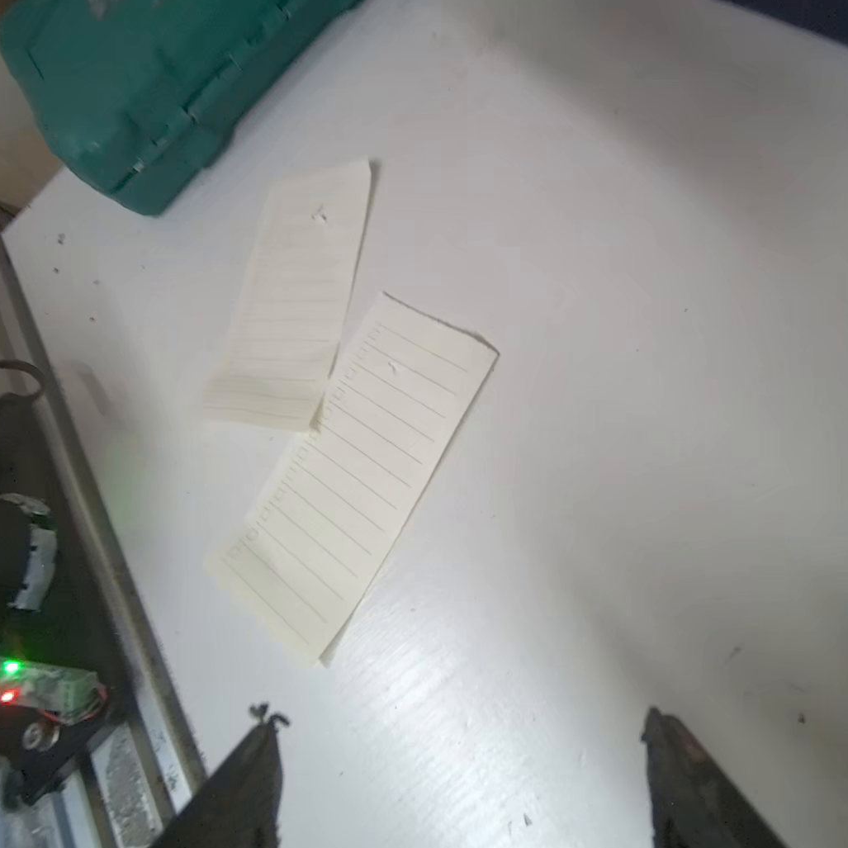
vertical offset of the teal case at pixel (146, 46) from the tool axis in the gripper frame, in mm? up: 132
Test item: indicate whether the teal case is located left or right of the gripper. left
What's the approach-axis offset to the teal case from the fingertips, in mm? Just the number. 299
